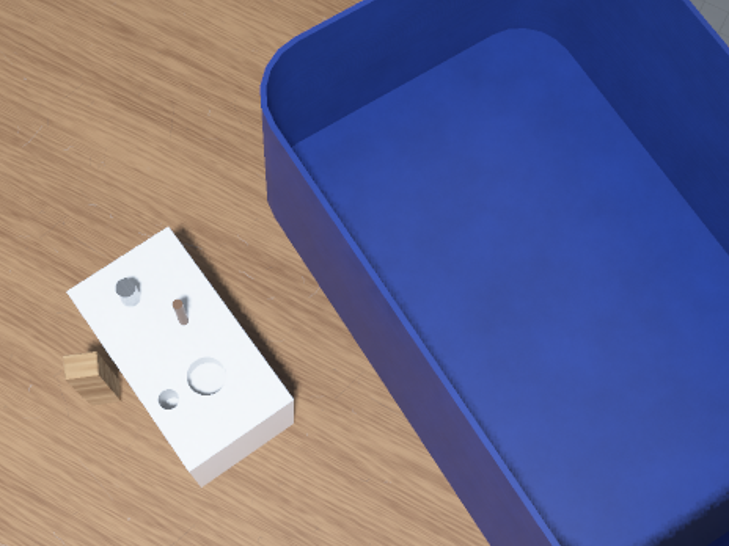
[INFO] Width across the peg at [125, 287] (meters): 0.012
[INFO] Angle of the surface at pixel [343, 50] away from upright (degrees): 0
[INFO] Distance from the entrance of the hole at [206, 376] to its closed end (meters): 0.014
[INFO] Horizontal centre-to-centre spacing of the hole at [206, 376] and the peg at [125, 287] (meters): 0.070
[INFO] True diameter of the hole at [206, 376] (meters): 0.024
